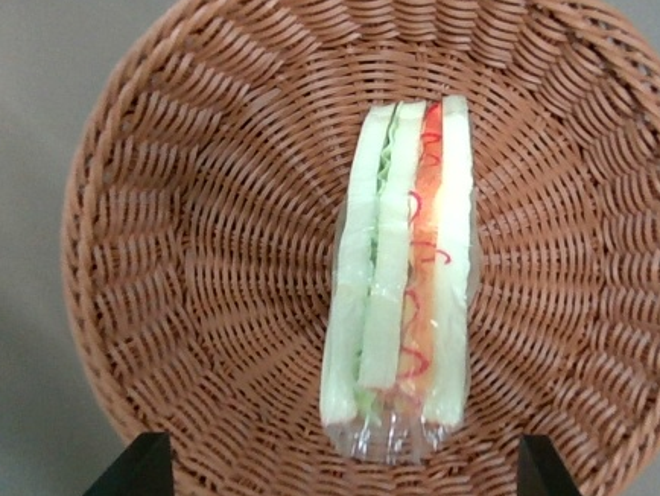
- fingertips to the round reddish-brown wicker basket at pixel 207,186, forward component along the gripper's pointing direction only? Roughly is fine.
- 0.15 m forward.
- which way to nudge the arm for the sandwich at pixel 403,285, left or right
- I'm going with right.
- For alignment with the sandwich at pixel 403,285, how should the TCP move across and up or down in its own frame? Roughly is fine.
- Move the gripper 0.02 m right and 0.03 m up.
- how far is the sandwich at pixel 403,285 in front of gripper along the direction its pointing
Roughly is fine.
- Close to 0.05 m.
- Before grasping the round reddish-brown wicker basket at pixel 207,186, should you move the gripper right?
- No
